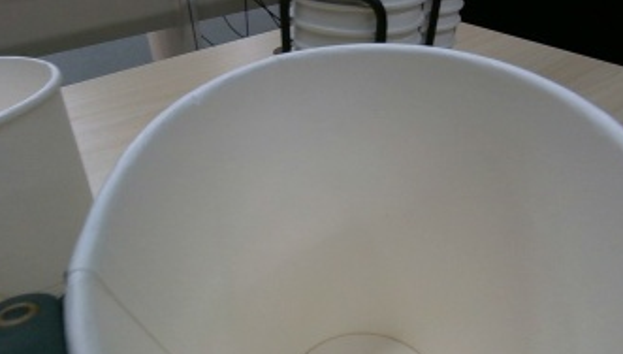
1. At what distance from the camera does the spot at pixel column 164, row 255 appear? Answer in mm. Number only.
80
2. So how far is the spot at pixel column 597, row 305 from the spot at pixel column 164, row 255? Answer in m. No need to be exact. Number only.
0.08
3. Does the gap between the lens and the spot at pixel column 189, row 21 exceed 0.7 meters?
Yes
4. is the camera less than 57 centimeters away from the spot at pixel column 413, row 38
Yes
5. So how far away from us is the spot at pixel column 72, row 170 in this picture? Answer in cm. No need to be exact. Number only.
20
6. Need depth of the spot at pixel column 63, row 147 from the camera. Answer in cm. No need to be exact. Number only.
19
